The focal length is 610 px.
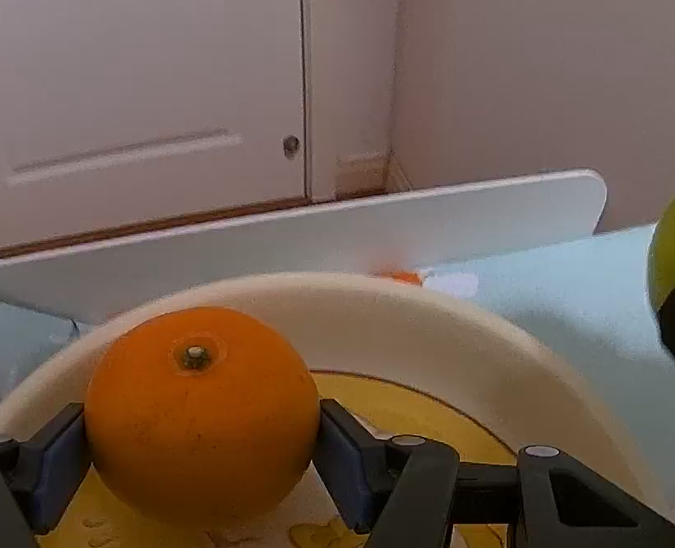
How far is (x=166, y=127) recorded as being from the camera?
112.7 centimetres

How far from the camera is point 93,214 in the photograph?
48.30 inches

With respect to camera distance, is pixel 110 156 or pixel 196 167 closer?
pixel 110 156

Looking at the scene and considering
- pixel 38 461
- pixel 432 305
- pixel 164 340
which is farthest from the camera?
pixel 432 305

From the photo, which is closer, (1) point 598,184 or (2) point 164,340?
(2) point 164,340

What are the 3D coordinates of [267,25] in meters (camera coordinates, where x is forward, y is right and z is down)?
(1.030, -0.110, -0.445)

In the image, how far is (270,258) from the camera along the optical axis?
202 millimetres

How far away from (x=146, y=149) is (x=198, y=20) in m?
0.29

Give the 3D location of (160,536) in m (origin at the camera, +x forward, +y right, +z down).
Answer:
(0.147, -0.045, 0.070)

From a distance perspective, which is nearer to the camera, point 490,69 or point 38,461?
point 38,461

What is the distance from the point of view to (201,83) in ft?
3.53

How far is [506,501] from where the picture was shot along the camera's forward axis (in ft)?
0.31

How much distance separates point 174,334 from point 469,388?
93 mm

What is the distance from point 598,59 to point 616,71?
0.03 m

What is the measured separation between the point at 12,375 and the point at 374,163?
4.044ft

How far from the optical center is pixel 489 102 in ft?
2.85

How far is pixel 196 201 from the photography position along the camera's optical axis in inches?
50.64

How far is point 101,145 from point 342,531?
110.6cm

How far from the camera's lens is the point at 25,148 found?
1.05 metres

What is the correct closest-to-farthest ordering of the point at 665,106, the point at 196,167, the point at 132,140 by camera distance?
1. the point at 665,106
2. the point at 132,140
3. the point at 196,167

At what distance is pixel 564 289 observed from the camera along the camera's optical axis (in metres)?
0.22

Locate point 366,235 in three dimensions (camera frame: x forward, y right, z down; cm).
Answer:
(21.2, 1.0, -1.3)

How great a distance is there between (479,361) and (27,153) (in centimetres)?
112.3
